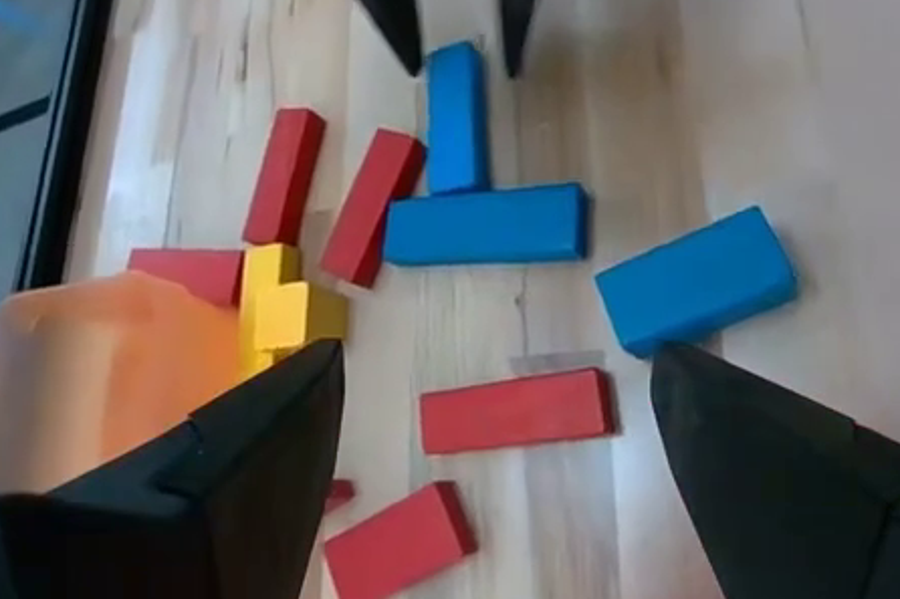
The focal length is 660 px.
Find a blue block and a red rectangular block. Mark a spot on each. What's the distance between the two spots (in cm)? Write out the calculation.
Blue block: pixel (713, 279), depth ≈ 21.8 cm
Red rectangular block: pixel (390, 170), depth ≈ 31.3 cm
Difference in the image plane ≈ 12.5 cm
Depth difference = 31.3 - 21.8 = 9.5 cm
Straight-line distance = sqrt(difference in the image plane^2 + depth difference^2) = sqrt(12.5^2 + 9.5^2) = 15.7 cm
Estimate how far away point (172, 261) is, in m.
0.37
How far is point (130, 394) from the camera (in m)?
0.37
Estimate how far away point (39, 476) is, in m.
0.36
